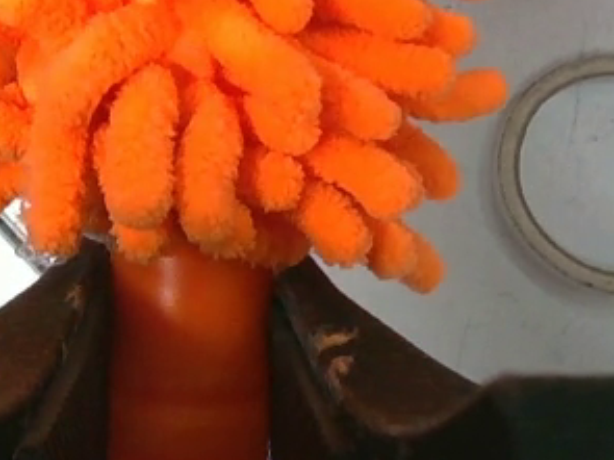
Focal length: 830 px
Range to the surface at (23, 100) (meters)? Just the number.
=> 0.106
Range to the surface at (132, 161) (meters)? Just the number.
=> 0.097
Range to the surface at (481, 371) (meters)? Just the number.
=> 0.322
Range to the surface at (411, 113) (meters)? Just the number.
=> 0.128
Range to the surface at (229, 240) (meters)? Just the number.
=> 0.105
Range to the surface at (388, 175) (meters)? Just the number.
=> 0.111
